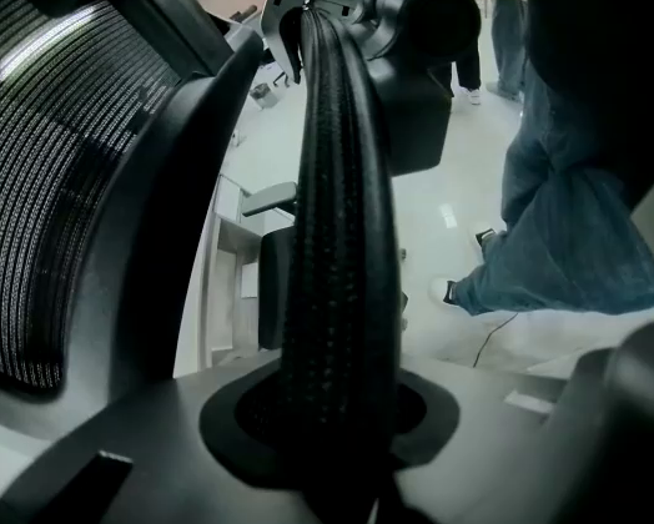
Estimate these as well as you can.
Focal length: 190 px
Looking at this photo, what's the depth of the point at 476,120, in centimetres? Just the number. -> 90.3
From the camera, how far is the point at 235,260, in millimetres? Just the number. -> 1063
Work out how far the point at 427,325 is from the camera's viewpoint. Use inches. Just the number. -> 34.2
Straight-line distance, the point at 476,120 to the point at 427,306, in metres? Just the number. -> 1.300
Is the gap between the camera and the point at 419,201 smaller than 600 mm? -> No
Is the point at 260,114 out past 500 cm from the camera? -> No
